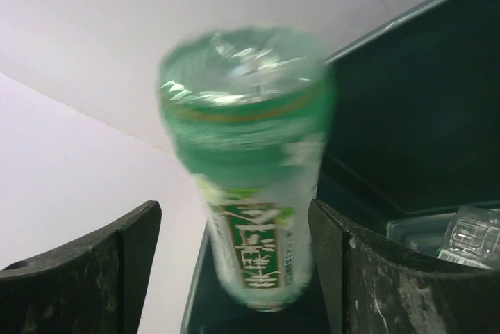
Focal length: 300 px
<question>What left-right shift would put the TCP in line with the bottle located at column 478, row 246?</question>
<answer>12 inches to the right</answer>
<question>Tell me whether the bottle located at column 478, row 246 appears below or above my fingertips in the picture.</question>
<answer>Below</answer>
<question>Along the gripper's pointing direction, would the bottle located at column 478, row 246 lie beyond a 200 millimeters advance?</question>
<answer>No</answer>
